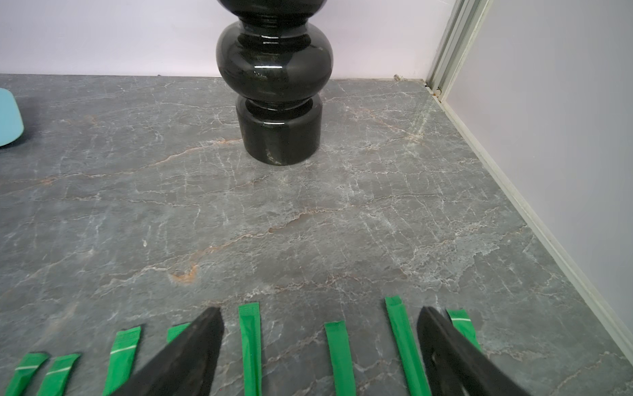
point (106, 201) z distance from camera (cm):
21.1
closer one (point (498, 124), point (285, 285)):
point (285, 285)
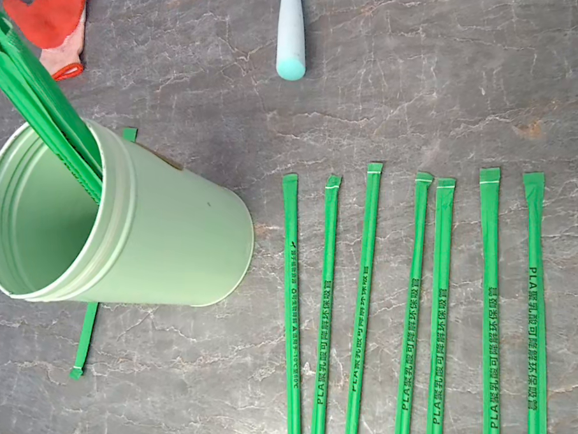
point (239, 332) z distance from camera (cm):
37.9
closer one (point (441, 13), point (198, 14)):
point (441, 13)
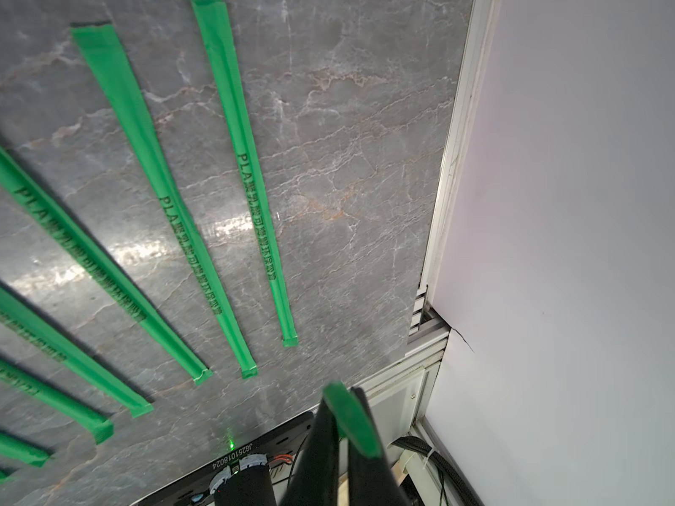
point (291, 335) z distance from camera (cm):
25.5
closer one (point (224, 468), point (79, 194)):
point (79, 194)
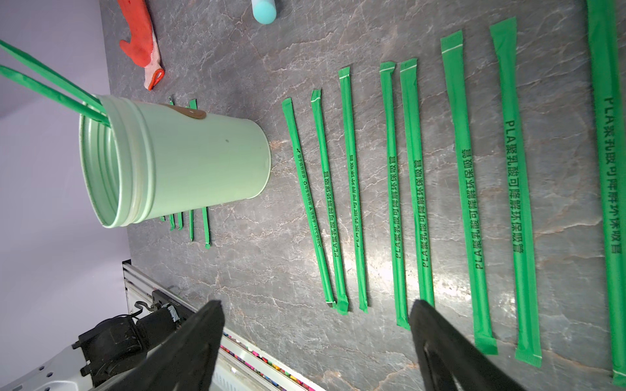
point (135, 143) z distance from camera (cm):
16.8
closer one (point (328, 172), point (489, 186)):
point (489, 186)
